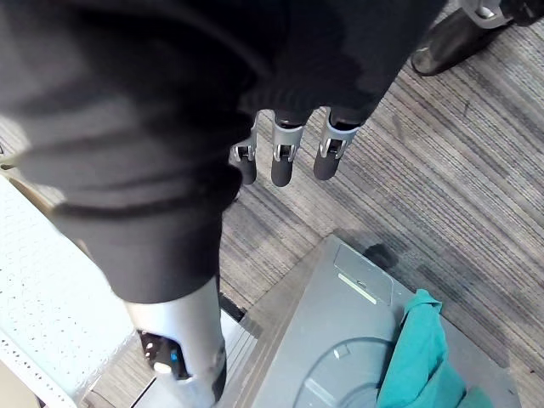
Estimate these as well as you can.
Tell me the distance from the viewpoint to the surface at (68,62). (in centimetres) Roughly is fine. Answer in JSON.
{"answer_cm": 4}

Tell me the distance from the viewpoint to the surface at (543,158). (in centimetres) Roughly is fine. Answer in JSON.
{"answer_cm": 42}

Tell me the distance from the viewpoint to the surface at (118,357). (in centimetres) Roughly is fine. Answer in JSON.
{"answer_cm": 35}

